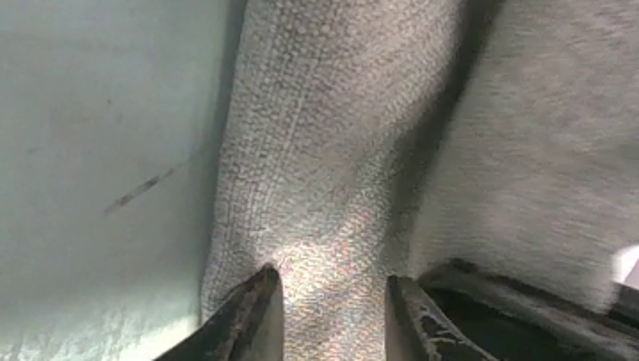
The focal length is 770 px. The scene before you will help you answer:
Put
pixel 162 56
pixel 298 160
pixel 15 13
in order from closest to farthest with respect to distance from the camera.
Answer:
1. pixel 15 13
2. pixel 162 56
3. pixel 298 160

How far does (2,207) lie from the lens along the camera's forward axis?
98 mm

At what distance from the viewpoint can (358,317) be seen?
0.176 meters

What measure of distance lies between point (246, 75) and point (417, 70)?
3.2cm

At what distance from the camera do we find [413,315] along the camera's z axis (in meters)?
0.115

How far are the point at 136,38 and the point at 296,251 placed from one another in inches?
2.33

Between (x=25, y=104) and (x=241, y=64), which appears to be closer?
(x=25, y=104)

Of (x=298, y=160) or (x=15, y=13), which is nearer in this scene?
(x=15, y=13)

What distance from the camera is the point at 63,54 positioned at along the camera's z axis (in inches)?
3.64

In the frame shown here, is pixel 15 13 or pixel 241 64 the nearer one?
pixel 15 13

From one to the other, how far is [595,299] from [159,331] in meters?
0.081

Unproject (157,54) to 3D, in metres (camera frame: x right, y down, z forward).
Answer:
(-0.022, -0.017, 0.105)

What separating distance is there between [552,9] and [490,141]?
0.084 feet

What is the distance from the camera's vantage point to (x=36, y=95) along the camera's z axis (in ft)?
0.305

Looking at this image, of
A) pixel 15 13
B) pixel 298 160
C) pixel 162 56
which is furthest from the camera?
pixel 298 160

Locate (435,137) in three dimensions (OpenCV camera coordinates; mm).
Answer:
(23, -9, 153)

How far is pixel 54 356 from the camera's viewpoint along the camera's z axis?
12.3 centimetres

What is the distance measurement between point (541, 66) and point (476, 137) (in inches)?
0.71

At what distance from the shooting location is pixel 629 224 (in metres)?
0.136

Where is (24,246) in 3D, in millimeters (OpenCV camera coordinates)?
(-40, 9, 105)

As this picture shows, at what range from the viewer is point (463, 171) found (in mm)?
144

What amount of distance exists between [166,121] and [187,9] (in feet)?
0.058

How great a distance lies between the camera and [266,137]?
12.2 cm
